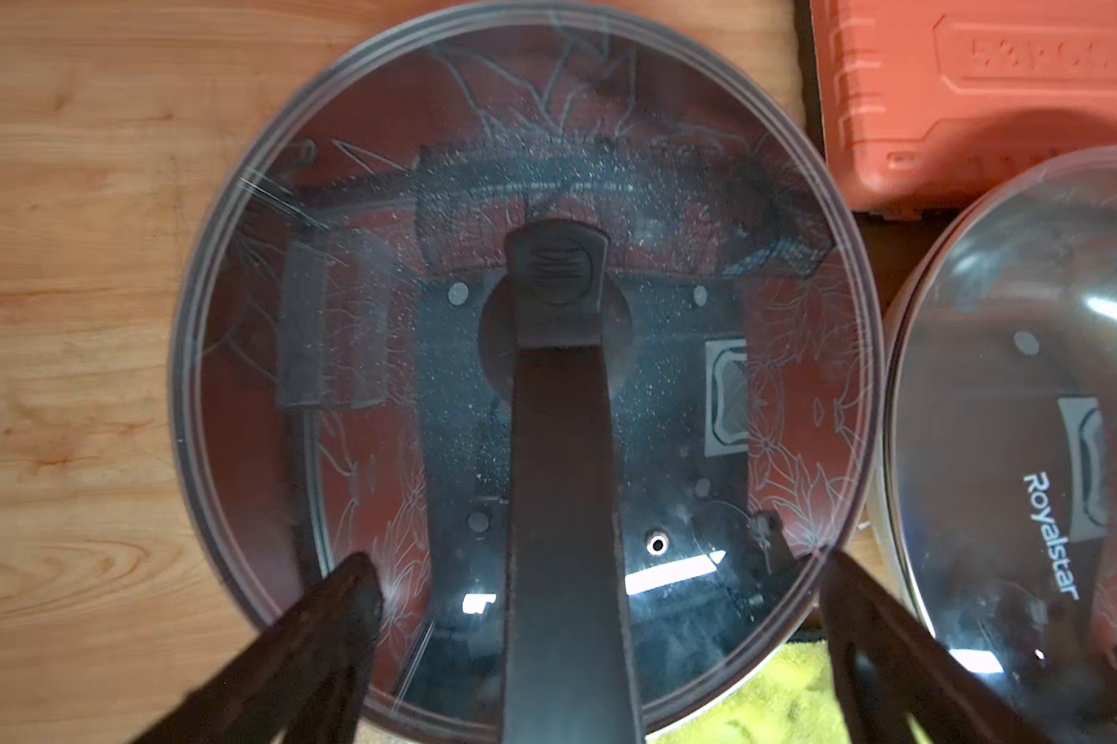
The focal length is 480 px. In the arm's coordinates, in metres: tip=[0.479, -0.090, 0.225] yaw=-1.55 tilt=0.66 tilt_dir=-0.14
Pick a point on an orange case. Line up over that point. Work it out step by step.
Orange case: at (1000, 53)
Going straight down, the gripper lands at: (557, 457)
Error right in the picture ≈ 0.269 m
Error up in the picture ≈ 0.227 m
Picture right, in the arm's axes = (cos(yaw), sin(yaw)) = (cos(-1.55), sin(-1.55)) = (0.021, -1.000)
Picture up, in the arm's axes = (-sin(yaw), cos(yaw)) = (1.000, 0.021)
Move = error right × picture right + error up × picture up = 0.269 × (0.021, -1.000) + 0.227 × (1.000, 0.021) = (0.233, -0.264) m
New position = tip + move = (0.479, -0.090) + (0.233, -0.264) = (0.712, -0.354) m
Length of the move = √(0.233² + (-0.264)²) = 0.352 m
Lined up already (within 0.02 m)? 0.352 ≥ 0.02, so no
